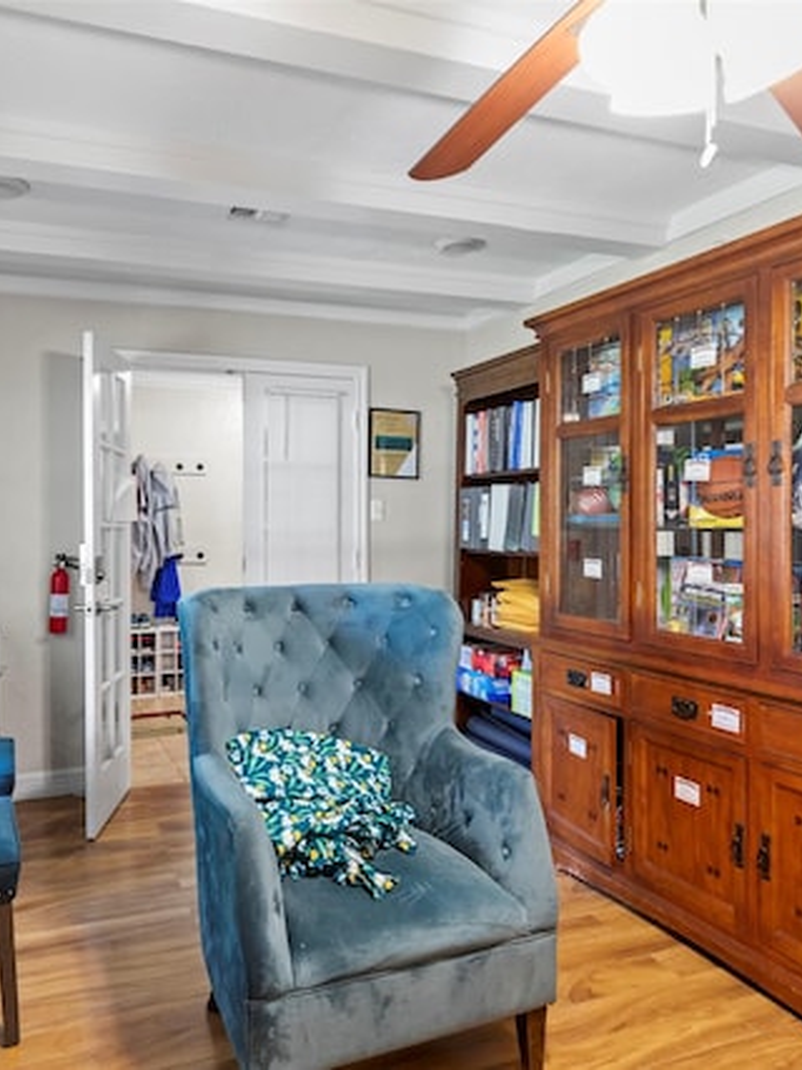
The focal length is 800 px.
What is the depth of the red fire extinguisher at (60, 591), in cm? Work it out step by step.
Edge pixels: (61, 555), (56, 636)
Real size ≈ 36.9 cm
Apparent size = √((61 − 56)² + (636 − 555)²) = 81 px
Distance = focal length × real size / apparent size = 800 × 36.9 / 81 = 364.4 cm
